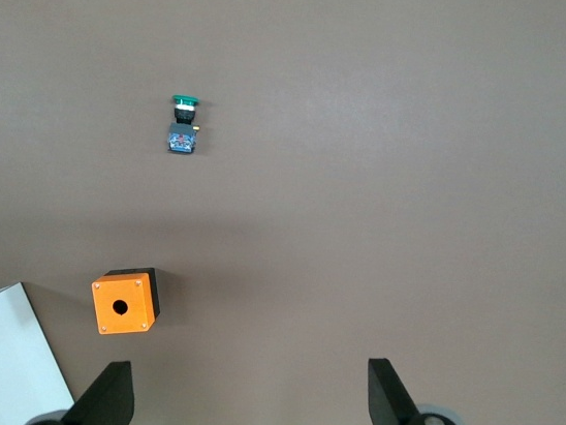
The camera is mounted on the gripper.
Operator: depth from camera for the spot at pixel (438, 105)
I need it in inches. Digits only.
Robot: 23.2
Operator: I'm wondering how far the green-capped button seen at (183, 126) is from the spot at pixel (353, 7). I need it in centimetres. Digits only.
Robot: 29.2
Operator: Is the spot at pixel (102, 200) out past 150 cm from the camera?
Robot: nope
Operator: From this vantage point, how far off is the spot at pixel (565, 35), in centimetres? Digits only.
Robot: 57.9
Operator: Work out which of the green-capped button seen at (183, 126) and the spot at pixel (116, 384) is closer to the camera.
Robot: spot at pixel (116, 384)
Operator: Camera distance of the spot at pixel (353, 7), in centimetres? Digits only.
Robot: 56.7
